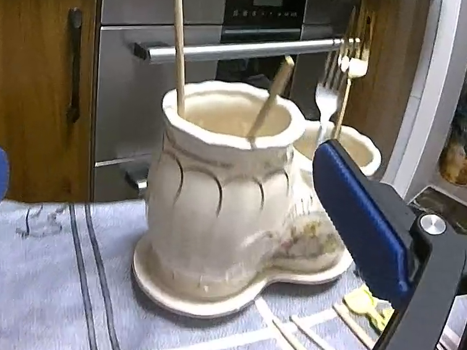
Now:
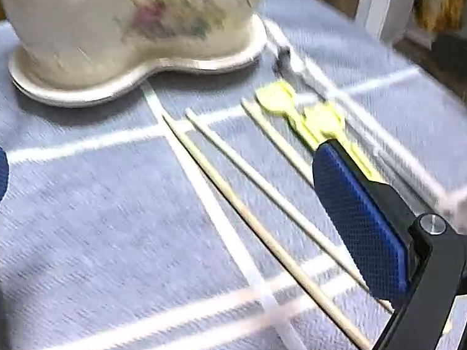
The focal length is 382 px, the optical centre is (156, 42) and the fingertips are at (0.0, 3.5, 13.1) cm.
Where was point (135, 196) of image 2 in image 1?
out of view
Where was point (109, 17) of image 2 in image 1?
[257, 255]
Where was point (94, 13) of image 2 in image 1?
[248, 255]
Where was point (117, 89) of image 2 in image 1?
[242, 303]
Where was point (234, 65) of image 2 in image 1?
[332, 277]
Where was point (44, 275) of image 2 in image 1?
out of view
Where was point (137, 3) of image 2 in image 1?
[280, 243]
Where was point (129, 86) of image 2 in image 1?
[251, 299]
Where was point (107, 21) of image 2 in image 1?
[254, 258]
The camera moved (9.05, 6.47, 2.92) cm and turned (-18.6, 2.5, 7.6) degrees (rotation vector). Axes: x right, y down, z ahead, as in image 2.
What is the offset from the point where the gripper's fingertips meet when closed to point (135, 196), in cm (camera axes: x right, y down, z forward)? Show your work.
In image 1: out of view, so can't triangulate
Depth ≈ 18.9 cm
Right of the camera ≈ -1.1 cm
Down from the camera ≈ 8.1 cm
Offset = (right, down, depth) - fingertips = (-1.1, 8.1, 18.9) - (0.0, 3.5, 13.1) = (-1.1, 4.6, 5.8) cm
Between the fingers? no
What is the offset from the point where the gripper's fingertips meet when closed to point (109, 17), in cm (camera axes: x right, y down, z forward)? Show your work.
In image 1: (257, 255)
Lens distortion: too large to triangulate
Depth ≈ 20.5 cm
Right of the camera = (x - centre x) × depth / focal length = (109 - 156) × 20.5 / 382 = -2.5 cm
Down from the camera = (y - centre y) × depth / focal length = (17 - 42) × 20.5 / 382 = -1.3 cm
Offset = (right, down, depth) - fingertips = (-2.5, -1.3, 20.5) - (0.0, 3.5, 13.1) = (-2.5, -4.8, 7.4) cm
Between the fingers? no
